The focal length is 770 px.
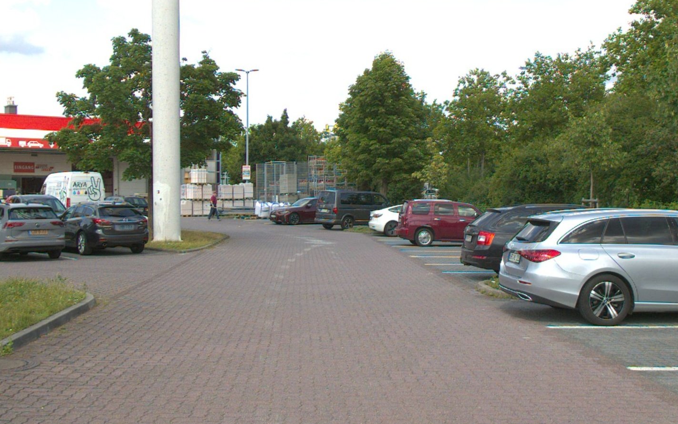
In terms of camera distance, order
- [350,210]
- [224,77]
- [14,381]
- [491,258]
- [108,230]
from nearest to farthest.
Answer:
[14,381], [491,258], [108,230], [224,77], [350,210]

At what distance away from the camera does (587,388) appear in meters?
6.47

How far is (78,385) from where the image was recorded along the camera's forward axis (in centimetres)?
650

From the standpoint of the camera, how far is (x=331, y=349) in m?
8.16

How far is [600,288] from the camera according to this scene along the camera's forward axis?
9.81m

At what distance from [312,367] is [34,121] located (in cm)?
7832

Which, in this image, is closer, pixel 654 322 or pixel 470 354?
pixel 470 354

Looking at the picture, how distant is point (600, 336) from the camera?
9.01 m

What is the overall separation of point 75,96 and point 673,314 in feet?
74.7

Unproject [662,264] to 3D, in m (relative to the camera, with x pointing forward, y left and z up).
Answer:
(9.92, -4.19, -0.64)

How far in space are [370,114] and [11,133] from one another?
44776mm

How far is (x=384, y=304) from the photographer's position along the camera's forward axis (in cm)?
1191

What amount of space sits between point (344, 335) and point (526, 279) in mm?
2823

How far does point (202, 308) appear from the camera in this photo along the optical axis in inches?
433

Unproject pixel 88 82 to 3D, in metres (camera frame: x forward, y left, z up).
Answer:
(27.07, 8.80, 4.33)

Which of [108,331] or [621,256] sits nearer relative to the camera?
[108,331]

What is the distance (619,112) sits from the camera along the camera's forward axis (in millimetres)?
29626

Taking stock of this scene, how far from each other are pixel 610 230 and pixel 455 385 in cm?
441

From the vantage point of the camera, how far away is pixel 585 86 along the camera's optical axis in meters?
54.0

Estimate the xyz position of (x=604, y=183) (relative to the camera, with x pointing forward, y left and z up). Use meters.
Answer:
(27.62, -9.59, 0.99)

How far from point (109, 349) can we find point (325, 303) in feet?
14.0

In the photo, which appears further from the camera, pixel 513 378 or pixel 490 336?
pixel 490 336

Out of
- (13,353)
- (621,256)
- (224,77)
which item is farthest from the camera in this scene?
(224,77)
